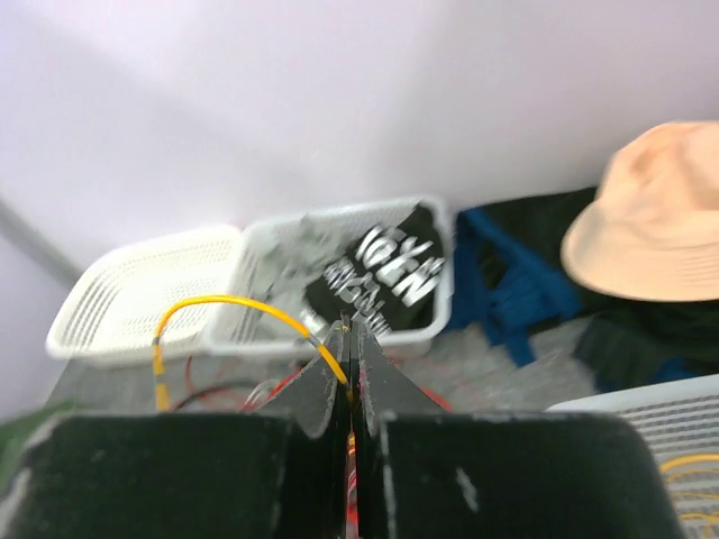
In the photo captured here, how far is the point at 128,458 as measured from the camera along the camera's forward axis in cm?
3.2

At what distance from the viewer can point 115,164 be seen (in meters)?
0.72

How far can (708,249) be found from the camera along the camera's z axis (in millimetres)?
446

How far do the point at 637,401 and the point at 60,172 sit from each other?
2.920 ft

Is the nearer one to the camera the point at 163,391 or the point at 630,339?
the point at 630,339

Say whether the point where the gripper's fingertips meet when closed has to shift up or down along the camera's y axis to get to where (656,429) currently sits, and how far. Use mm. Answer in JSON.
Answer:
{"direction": "down", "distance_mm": 137}

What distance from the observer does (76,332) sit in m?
0.80

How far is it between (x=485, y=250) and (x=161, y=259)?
0.62 metres

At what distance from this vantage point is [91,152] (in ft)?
2.33

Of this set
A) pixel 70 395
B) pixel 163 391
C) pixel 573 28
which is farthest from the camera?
pixel 70 395

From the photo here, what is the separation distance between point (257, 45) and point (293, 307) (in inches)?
13.97

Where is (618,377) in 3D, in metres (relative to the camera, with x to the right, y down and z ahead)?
(0.293, 0.120, 0.488)

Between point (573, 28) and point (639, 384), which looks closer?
point (639, 384)

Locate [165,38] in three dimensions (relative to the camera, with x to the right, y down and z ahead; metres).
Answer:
(-0.251, -0.304, 0.569)

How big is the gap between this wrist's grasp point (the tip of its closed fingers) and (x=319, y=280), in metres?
0.46

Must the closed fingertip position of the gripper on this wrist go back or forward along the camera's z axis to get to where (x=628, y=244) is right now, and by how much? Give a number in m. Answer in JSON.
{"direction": "forward", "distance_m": 0.331}

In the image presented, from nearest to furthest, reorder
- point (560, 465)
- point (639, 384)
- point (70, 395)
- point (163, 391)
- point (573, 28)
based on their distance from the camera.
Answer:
point (560, 465)
point (639, 384)
point (573, 28)
point (163, 391)
point (70, 395)

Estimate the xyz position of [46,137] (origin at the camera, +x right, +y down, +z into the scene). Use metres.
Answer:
(-0.496, -0.212, 0.692)

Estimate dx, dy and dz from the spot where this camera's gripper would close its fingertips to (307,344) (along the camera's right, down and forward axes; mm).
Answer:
(-62, 73, 414)

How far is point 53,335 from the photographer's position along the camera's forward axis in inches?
29.59

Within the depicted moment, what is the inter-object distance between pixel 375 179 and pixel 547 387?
397 mm

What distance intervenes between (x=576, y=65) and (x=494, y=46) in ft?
0.36

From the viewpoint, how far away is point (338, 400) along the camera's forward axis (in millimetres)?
85

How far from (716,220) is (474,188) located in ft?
1.09

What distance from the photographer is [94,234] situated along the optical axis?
33.57 inches

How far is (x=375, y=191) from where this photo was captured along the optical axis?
0.73 metres

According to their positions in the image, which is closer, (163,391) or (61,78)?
(61,78)
